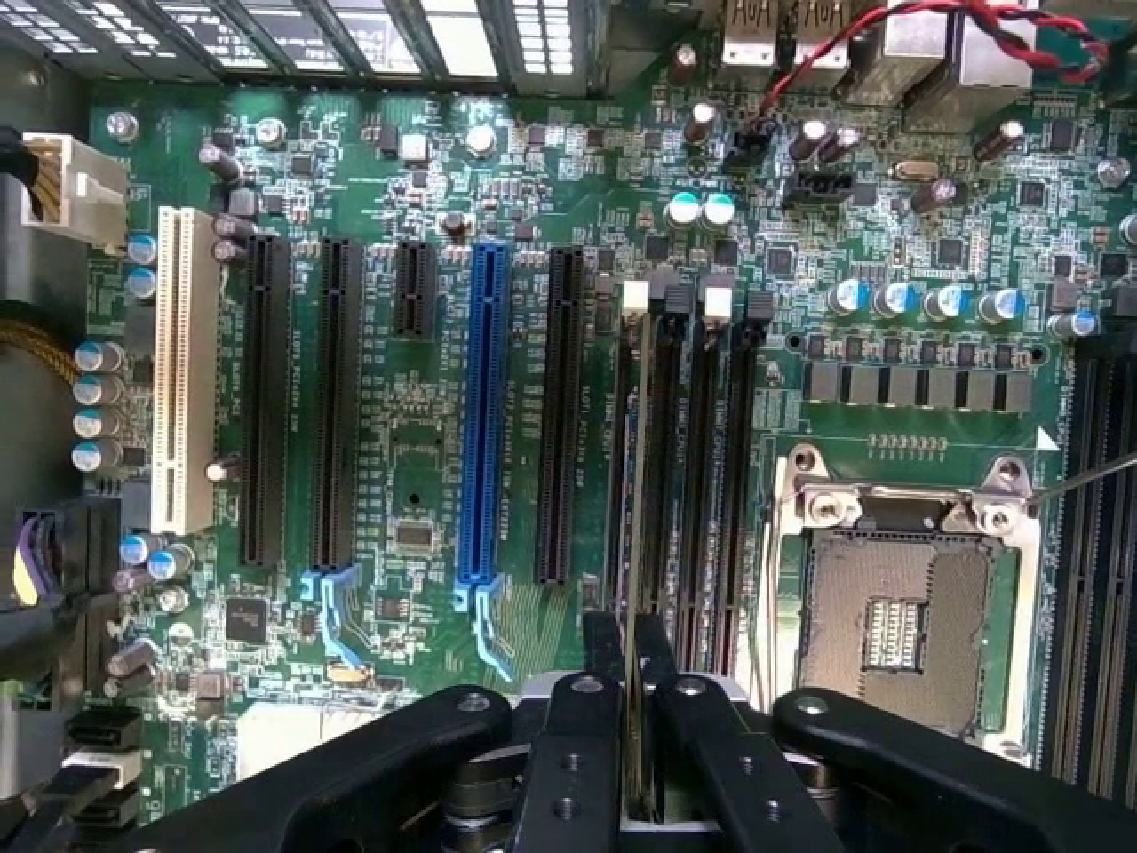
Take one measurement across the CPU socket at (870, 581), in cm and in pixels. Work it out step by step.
True span ≈ 7.9 cm
Edge pixels: (760, 561), (1036, 612)
Span in pixels = √((1036 - 760)² + (612 - 561)²) = 281 px
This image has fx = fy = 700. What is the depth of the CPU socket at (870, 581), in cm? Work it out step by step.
Distance = focal length · true span / span in pixels = 700 · 7.9 / 281 = 19.7 cm
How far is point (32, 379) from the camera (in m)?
0.18
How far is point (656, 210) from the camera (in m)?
0.19
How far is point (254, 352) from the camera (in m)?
0.19
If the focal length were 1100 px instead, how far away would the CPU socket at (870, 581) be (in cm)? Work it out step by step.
Distance = focal length · true span / span in pixels = 1100 · 7.9 / 281 = 30.9 cm
